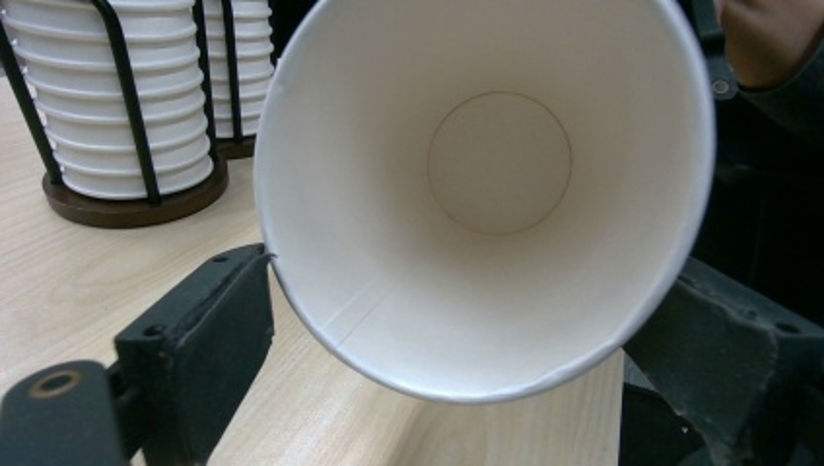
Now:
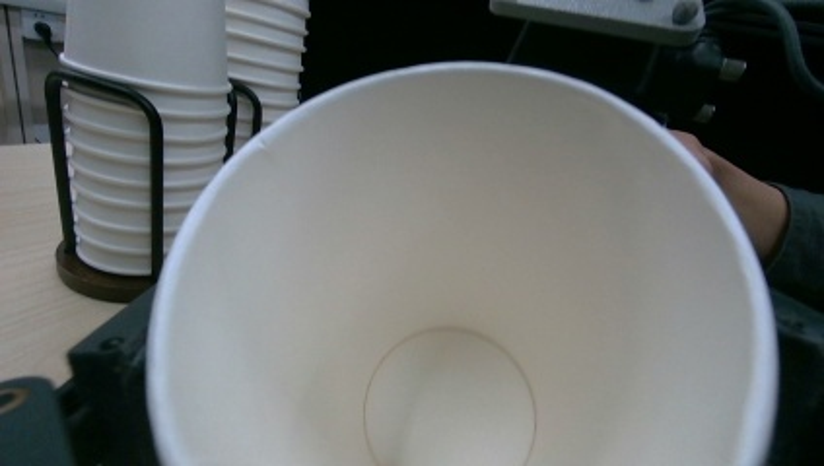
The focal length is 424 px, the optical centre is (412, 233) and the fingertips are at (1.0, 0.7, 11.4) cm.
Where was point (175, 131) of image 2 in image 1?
[136, 27]
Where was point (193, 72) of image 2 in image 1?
out of view
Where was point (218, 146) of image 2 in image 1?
[189, 44]
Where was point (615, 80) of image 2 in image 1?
out of view
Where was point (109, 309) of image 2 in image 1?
[113, 235]
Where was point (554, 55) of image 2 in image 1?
out of view
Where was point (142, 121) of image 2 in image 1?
[95, 17]
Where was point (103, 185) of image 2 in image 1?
[71, 101]
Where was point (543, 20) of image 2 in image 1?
out of view
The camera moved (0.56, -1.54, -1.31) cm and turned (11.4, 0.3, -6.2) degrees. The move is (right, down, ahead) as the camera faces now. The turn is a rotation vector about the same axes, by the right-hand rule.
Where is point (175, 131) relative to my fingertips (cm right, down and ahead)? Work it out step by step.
Same point in image 1: (136, 27)
Lens distortion: small
Corrected for the turn = (136, 27) rotated by (-11.4, -0.3, 6.2) degrees = (172, 97)
Disparity in y = 97 − 131 = -34 px
Pixels from centre = 97 − 233 = -136 px
Depth = (focal length × move down − pixels from centre × move ahead) / disparity = (424 × (-1.54) − (-136) × (-1.31)) / (-34) = (-652.96 − 178.16) / (-34) = -831.12 / (-34) = 24.4 cm
Right of the camera = (x − centre x) × depth / focal length = (175 − 412) × 24.4 / 424 = -13.6 cm
Down from the camera = (y − centre y) × depth / focal length = (131 − 233) × 24.4 / 424 = -5.9 cm
Offset = (right, down, depth) − fingertips = (-13.6, -5.9, 24.4) − (1.0, 0.7, 11.4) = (-14.6, -6.6, 13.0) cm
Between the fingers? no
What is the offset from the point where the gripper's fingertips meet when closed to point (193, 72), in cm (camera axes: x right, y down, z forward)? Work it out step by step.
Same point in image 1: out of view, so can't triangulate
Depth ≈ 23.7 cm
Right of the camera ≈ -12.4 cm
Down from the camera ≈ -9.1 cm
Offset = (right, down, depth) − fingertips = (-12.4, -9.1, 23.7) − (1.0, 0.7, 11.4) = (-13.4, -9.8, 12.3) cm
Between the fingers? no
